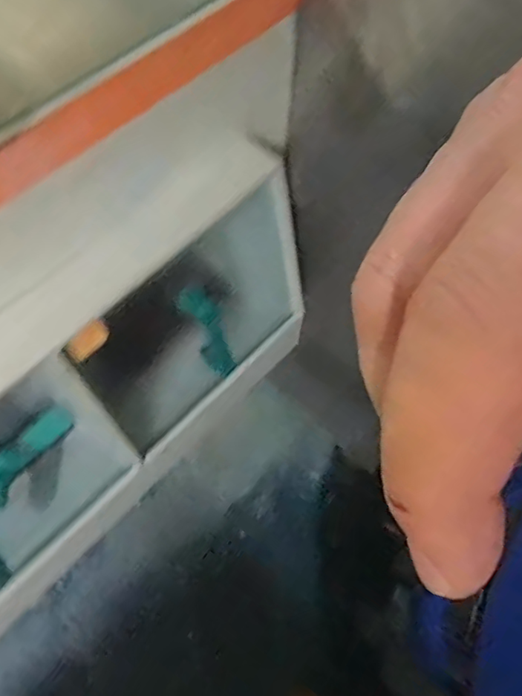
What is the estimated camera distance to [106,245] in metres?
0.608

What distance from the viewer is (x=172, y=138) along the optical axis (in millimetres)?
602

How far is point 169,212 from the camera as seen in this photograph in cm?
61.9

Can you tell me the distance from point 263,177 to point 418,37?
21.1cm

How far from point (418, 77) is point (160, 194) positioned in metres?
0.285

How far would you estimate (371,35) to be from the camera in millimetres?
523

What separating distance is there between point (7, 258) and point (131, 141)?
17.7cm

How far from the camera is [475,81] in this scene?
0.487 metres

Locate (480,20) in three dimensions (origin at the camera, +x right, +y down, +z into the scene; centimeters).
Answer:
(17.4, -25.9, 44.4)

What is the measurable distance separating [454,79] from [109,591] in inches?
49.39

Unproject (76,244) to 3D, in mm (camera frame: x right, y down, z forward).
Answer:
(-196, -110, 600)

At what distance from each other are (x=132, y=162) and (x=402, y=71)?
11.22 inches

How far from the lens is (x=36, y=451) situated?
73.2 cm

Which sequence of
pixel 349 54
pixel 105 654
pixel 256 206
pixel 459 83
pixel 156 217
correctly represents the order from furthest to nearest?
pixel 105 654, pixel 256 206, pixel 156 217, pixel 349 54, pixel 459 83

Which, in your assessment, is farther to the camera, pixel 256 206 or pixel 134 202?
pixel 256 206

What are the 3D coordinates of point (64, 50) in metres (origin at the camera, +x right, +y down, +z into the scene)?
(-0.228, -0.346, 0.653)

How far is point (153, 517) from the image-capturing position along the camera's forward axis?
1.333 metres

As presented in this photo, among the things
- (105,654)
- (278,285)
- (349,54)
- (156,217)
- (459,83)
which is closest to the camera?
(459,83)

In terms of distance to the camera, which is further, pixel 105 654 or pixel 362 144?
pixel 105 654

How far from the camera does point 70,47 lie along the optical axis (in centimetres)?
65.2

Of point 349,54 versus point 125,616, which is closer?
point 349,54

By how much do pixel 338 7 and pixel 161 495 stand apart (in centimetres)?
109.2

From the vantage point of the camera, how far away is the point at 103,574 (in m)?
1.311
